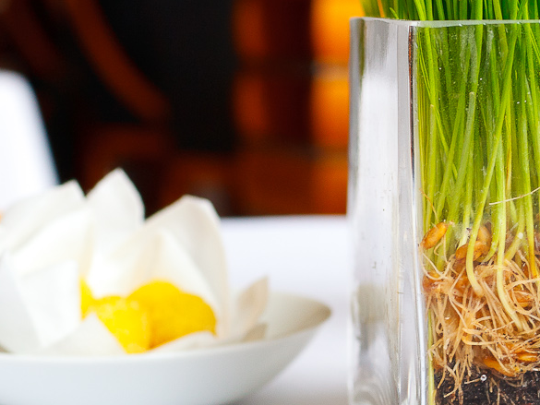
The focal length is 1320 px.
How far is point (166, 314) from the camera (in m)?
0.458
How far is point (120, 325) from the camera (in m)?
0.449
